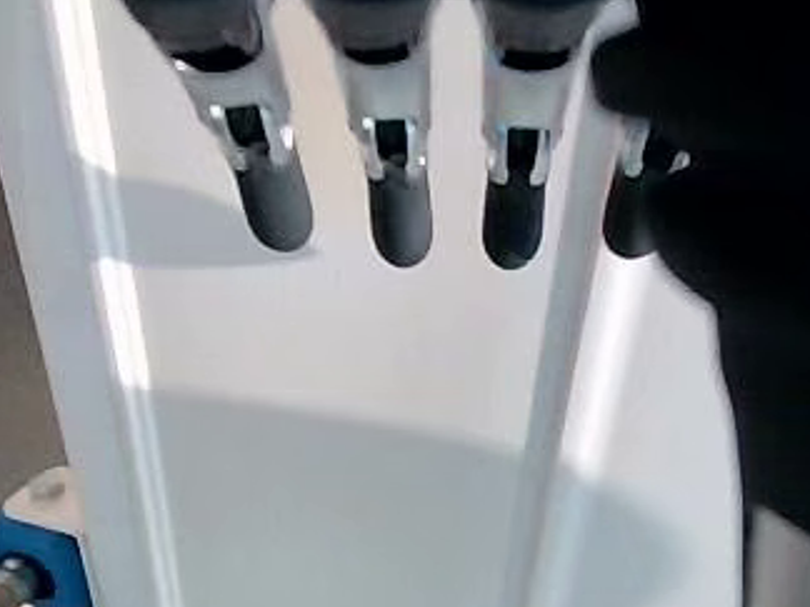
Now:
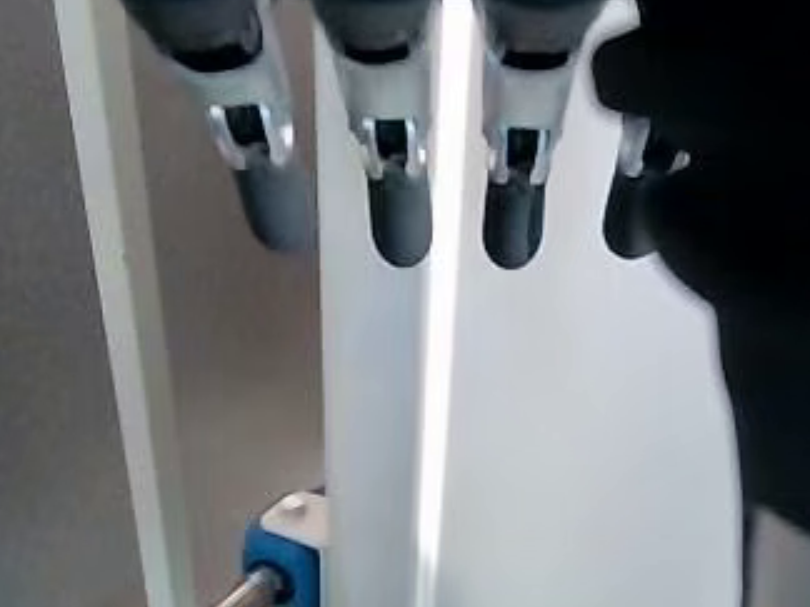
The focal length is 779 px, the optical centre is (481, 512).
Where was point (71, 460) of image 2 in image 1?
out of view
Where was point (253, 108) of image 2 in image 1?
on the gripper
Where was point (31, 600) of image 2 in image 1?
out of view
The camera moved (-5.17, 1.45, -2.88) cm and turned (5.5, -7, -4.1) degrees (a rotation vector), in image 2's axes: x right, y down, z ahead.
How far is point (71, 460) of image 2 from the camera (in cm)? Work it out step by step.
Match in image 1: out of view, so can't triangulate
Estimated depth ≈ 63.5 cm
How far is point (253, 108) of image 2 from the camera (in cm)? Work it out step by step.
Match in image 1: it moves with the camera, so can't triangulate
Estimated depth ≈ 12.8 cm
